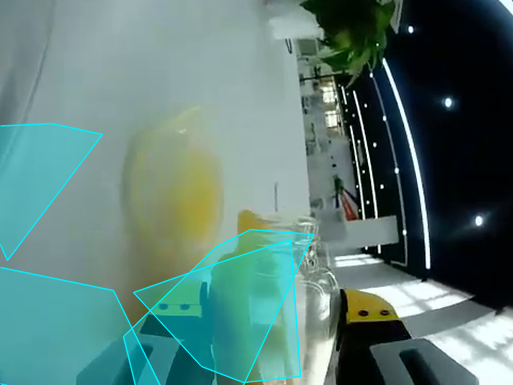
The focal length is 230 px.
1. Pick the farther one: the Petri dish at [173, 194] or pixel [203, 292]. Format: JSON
{"value": "Petri dish at [173, 194]"}
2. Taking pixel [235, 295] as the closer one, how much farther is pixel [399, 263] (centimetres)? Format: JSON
{"value_cm": 439.3}
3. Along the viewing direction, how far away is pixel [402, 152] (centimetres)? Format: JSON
{"value_cm": 406.8}
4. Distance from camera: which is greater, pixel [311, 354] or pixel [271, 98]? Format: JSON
{"value": "pixel [271, 98]"}
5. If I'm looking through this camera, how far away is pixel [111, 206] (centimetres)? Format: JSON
{"value_cm": 8.1}
